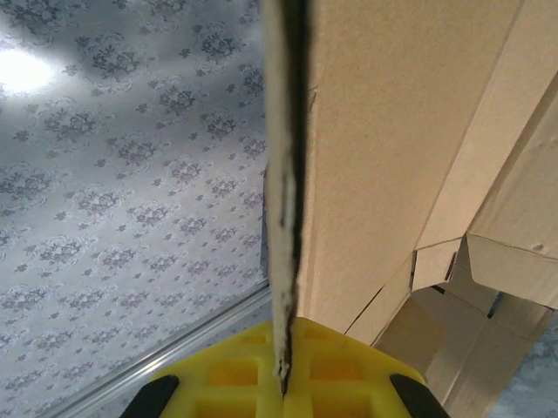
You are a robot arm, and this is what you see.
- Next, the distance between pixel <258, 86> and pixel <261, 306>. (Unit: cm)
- 55.6 cm
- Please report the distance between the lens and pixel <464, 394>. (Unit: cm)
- 46.0 cm
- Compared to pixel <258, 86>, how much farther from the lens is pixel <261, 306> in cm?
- 34.8 cm
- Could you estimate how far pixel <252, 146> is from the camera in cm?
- 57.8 cm
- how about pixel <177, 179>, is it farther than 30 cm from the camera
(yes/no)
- yes
